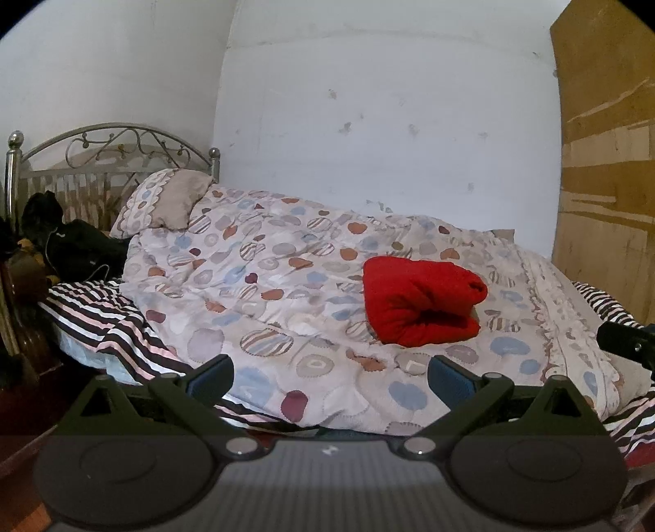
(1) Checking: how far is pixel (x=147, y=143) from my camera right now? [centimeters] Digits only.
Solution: 133.8
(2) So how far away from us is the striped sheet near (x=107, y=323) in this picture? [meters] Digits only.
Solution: 0.509
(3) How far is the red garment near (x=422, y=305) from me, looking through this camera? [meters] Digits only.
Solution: 0.436
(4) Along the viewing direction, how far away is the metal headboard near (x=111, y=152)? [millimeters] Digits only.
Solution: 1117
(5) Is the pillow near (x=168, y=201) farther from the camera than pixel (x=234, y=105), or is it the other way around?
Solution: pixel (x=234, y=105)
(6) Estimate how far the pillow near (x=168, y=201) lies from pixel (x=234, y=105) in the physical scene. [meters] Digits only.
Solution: 1.388
